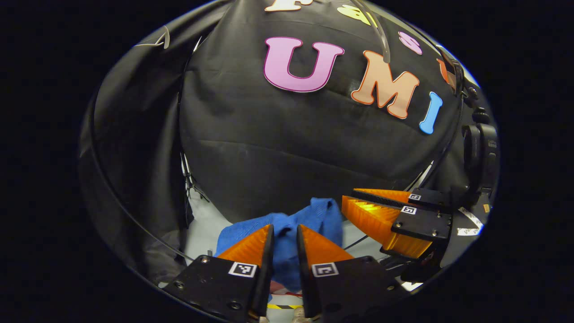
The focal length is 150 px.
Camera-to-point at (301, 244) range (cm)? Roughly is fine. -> About 10 cm from the camera.
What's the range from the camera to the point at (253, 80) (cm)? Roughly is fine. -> 43 cm or so.
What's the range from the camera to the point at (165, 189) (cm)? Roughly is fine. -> The depth is 49 cm.
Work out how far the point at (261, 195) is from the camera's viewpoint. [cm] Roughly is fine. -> It's roughly 69 cm from the lens.
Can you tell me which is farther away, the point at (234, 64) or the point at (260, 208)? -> The point at (260, 208), it's more distant.
